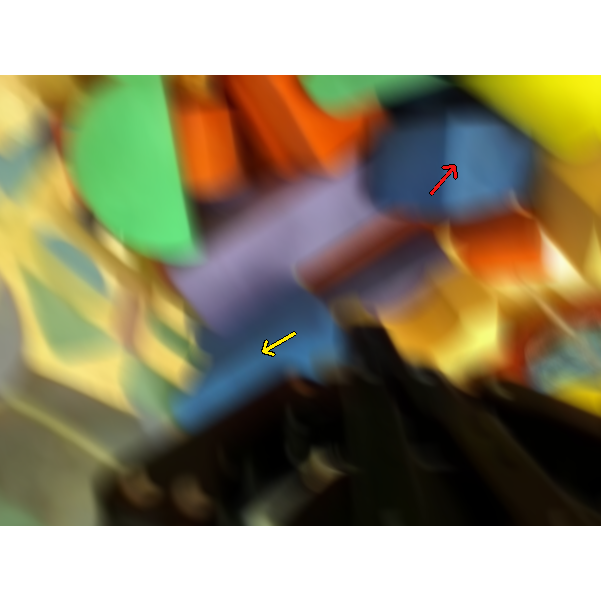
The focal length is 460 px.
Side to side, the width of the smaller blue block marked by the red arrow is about 39 mm.
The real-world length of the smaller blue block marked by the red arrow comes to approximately 74 mm.
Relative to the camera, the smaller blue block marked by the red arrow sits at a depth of 185 mm.
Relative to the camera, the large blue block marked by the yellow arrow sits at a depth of 195 mm.
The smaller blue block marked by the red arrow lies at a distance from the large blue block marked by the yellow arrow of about 108 mm.
